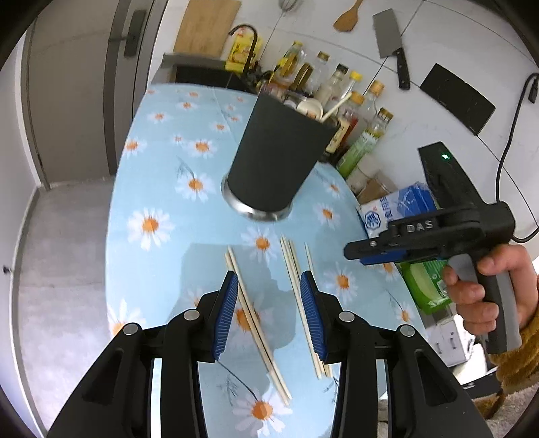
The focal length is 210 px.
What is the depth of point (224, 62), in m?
0.840
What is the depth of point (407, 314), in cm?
29.9
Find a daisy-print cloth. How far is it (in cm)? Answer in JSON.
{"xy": [172, 225], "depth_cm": 24.1}
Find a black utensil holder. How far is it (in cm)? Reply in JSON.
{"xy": [281, 145], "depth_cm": 21.7}
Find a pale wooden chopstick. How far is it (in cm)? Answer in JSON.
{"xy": [287, 253], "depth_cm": 28.4}
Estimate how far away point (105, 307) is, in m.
0.757
